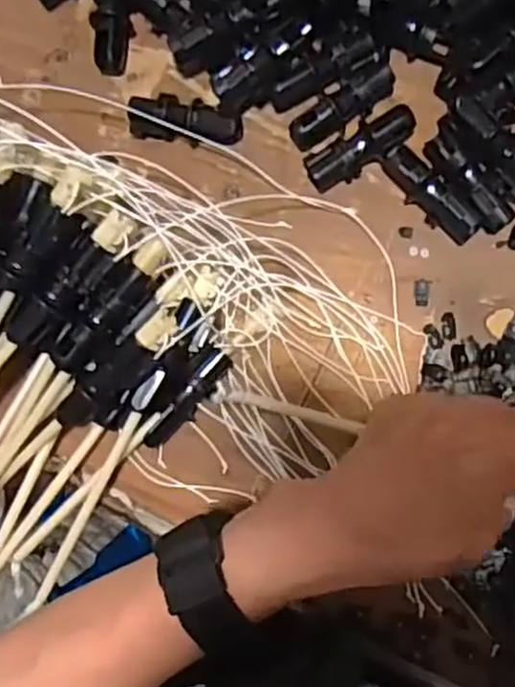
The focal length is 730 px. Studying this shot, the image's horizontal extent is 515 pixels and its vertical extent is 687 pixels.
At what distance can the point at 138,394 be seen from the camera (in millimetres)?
397

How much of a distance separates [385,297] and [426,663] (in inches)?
8.08

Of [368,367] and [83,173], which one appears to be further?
[368,367]

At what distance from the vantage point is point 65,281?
380mm

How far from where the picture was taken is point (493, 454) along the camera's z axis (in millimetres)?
273

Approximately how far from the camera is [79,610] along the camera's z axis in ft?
0.909

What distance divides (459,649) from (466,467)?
16.5 centimetres

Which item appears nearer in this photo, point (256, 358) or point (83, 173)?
point (83, 173)

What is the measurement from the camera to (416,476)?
0.888 ft

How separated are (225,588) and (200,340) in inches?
6.64

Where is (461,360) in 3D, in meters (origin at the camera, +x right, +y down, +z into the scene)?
(0.117, 0.010, 0.409)

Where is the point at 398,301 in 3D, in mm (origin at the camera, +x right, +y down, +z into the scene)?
(83, -23, 422)

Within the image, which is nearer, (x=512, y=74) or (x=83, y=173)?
(x=83, y=173)

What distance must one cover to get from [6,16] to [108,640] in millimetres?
397

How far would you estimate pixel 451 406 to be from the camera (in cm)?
30.4

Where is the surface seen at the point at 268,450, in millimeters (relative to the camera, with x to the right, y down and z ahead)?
(7, 62, 417)

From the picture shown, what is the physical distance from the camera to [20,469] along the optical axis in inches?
16.61

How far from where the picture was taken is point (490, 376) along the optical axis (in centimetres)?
40.4

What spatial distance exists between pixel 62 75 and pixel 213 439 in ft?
0.813

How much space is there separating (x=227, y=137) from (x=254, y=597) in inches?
11.19

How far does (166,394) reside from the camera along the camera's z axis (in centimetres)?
40.3
